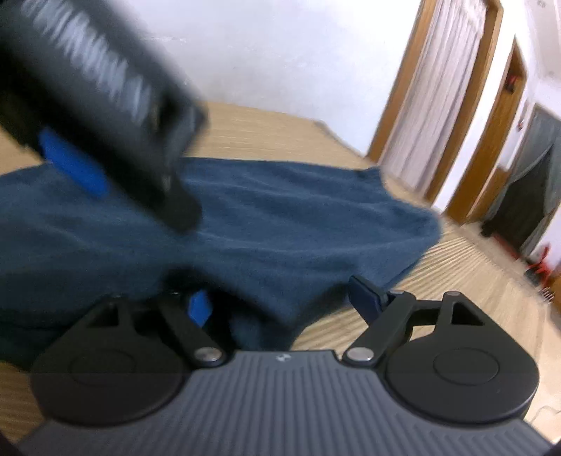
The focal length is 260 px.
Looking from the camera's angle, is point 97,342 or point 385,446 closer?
point 385,446

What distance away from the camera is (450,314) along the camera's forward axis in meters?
0.075

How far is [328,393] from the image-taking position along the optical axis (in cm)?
4.9

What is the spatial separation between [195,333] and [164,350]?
0.013 m

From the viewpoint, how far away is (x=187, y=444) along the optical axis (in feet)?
0.111

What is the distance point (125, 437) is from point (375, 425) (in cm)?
4.8

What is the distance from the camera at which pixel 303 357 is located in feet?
0.199

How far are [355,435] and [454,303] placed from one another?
7.0 cm

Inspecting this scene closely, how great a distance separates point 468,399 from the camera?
0.040 metres

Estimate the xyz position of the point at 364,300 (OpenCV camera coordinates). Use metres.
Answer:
(0.037, 0.028, 0.116)

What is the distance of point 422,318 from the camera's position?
0.089 metres

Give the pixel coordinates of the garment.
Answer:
(298, 228)

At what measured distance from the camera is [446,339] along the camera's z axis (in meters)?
0.061

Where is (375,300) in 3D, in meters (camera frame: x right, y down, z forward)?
(0.038, 0.026, 0.105)

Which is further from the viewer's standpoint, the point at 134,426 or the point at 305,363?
the point at 305,363

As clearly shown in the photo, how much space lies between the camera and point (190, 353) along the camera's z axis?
0.200ft
